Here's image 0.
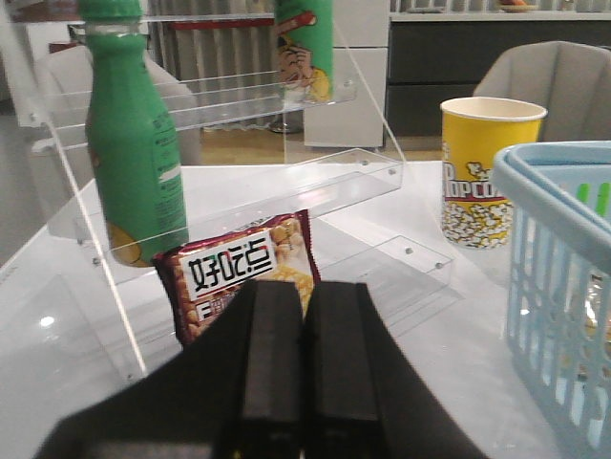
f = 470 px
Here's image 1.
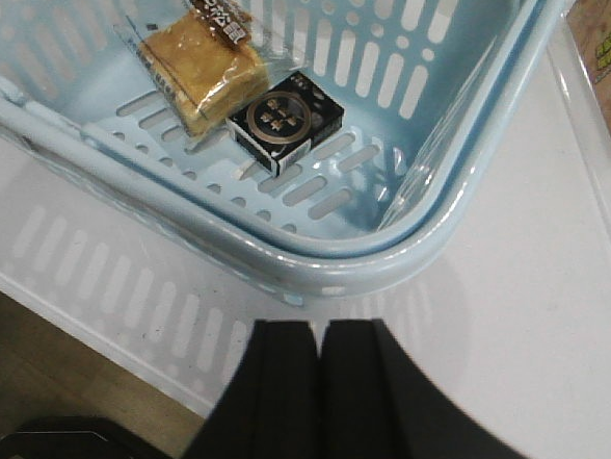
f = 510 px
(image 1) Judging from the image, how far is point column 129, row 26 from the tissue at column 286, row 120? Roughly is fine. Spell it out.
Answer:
Sixteen centimetres.
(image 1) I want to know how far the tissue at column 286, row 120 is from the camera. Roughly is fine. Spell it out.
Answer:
Thirty-nine centimetres.
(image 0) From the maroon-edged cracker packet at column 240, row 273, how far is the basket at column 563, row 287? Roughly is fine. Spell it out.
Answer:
Twenty-three centimetres.
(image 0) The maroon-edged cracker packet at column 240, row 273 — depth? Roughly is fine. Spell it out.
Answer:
Thirty-eight centimetres.
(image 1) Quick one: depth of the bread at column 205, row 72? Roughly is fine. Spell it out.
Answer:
Thirty-seven centimetres.
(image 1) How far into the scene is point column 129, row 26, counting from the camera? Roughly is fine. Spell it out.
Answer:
Forty-two centimetres.
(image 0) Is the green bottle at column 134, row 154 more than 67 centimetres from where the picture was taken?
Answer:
No.
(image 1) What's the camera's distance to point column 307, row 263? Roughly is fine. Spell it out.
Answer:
Eighteen centimetres.
